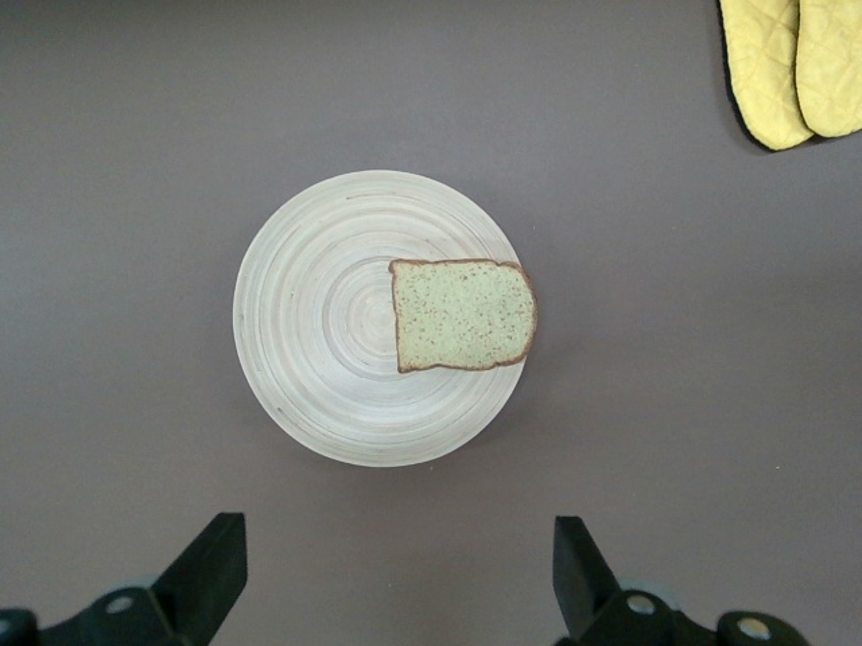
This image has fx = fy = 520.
the bread at pixel (x=465, y=312) L/R of the jaws ... right
in-plane offset from the gripper's centerline to the plate at pixel (x=313, y=299) (cm; count right and down as positive) ... -11.6, -5.9
camera-to-bread at pixel (x=465, y=312) distance (cm) ... 51.0
approach-axis distance from the fingertips to the plate at pixel (x=313, y=299) (cm) ... 38.2
the bread at pixel (x=465, y=312) vertical offset from gripper line, end-effector frame (cm; use signs: + is down) ... -4.7
